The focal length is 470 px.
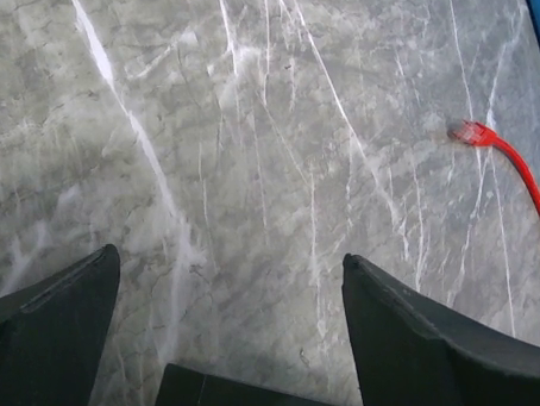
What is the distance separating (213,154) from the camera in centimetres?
18.3

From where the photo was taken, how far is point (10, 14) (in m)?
0.141

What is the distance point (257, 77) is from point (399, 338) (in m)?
0.139

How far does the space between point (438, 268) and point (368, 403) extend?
172 mm

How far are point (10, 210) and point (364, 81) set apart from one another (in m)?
0.186

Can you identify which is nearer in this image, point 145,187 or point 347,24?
point 145,187

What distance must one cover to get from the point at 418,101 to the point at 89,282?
22.6 cm

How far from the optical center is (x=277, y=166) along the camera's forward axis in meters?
0.204

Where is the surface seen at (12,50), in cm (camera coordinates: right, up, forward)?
(-8.0, 4.7, 14.0)

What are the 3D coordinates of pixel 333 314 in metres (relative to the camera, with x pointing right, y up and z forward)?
(0.029, -0.051, 0.214)

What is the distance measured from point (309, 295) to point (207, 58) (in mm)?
110

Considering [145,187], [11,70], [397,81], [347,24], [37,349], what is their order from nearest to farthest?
[37,349]
[11,70]
[145,187]
[347,24]
[397,81]

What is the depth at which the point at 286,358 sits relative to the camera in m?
0.193

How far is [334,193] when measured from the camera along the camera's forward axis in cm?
22.5

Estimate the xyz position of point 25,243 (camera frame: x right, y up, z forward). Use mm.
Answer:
(-73, -12, 136)

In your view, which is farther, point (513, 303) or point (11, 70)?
point (513, 303)

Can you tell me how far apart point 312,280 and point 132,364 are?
8.8 cm

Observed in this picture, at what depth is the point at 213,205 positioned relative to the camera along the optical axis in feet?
0.591

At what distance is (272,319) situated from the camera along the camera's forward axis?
0.628ft

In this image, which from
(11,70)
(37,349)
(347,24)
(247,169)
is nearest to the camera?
(37,349)

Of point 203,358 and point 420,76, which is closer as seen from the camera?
point 203,358

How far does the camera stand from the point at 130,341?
15.2cm

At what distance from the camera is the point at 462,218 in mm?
297
